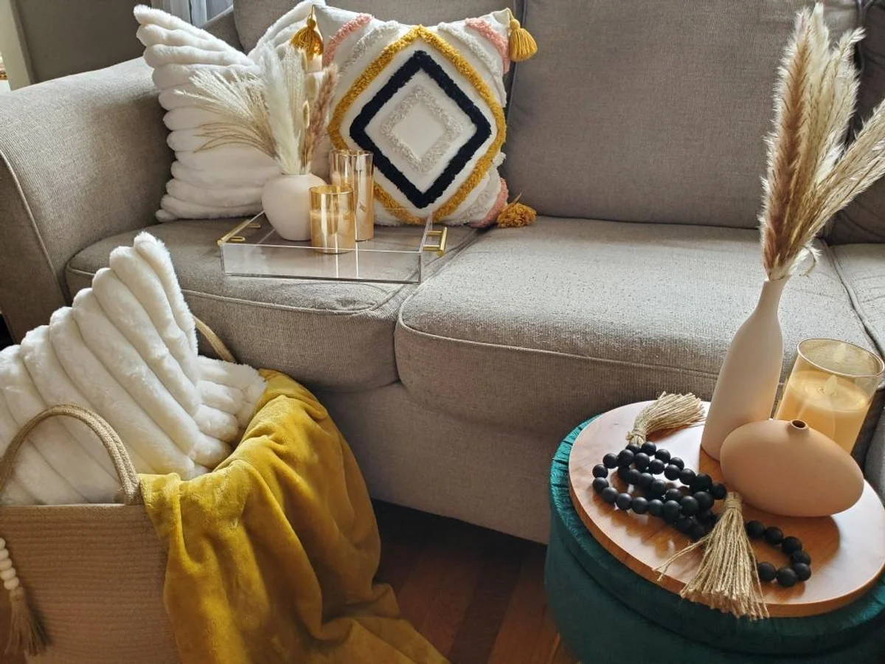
For the gold candle holder @ <359, 183> and the jute tassel @ <726, 567>, which is farther from the camera? Answer: The gold candle holder
Looking at this photo, what's the depth of the sofa seat cushion @ <594, 319> in metres? Answer: ~1.39 metres
quick q: the decorative tray with candles @ <332, 260> under 2.1 metres from the cam? (yes/no) Answer: Yes
which is nearer, the spot at pixel <303, 170> or the black wooden bead garland Answer: The black wooden bead garland
How far away does the spot at pixel <141, 536> sit from the point where this was shot in metres? Answer: ~1.22 metres
